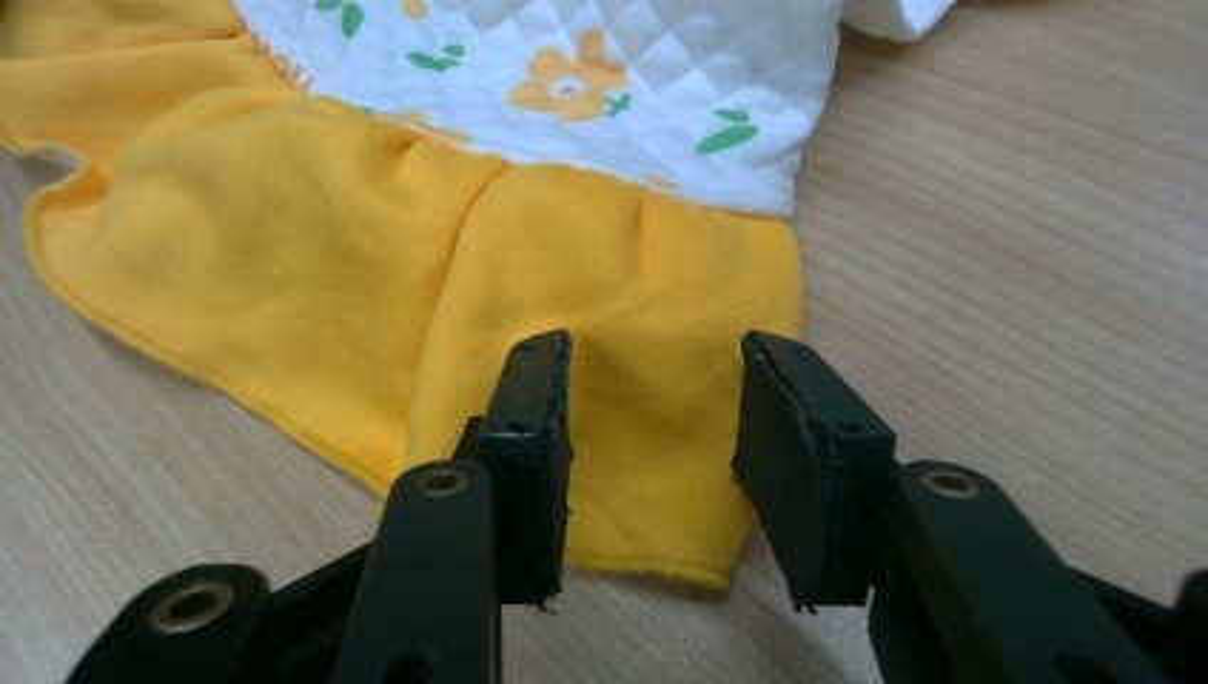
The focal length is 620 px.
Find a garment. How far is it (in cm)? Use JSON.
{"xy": [326, 257], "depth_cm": 11.0}
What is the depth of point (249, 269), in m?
0.114
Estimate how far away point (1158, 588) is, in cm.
10.2
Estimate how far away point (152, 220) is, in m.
0.118
